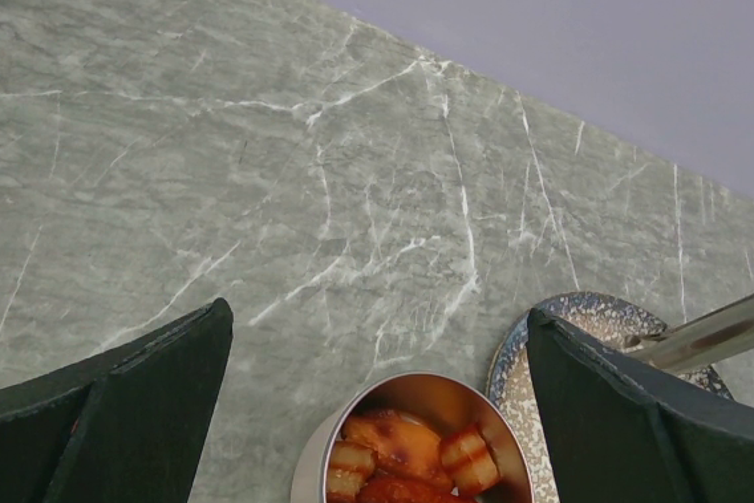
Query: From the chunk near (404, 443), in which camera directions and by how much does the plate near (604, 317) lie? Left/right, up/down, forward/back please. Use cm.
Result: Right 17.0 cm, then up 5.4 cm, then forward 14.1 cm
Query: The food near (466, 457) stays put while the plate near (604, 317) is moved to it. Is that move closer to the camera or farther from the camera?
Result: Closer
Query: Seen from the wrist camera, is moving the food near (466, 457) toward the plate near (604, 317) a move to the right or to the left?
Result: Right
